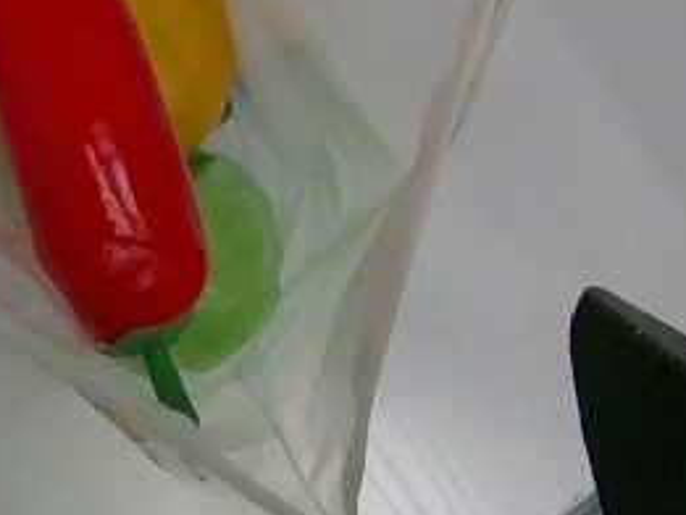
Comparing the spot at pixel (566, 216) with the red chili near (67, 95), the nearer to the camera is the red chili near (67, 95).
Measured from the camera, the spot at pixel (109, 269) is 16.6 cm away.
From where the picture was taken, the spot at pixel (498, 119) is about 40.4 cm away.
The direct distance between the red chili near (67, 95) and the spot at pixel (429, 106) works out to 24.2 cm.
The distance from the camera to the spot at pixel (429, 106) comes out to 39.4 cm.
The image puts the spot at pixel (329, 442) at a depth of 34.1 cm.
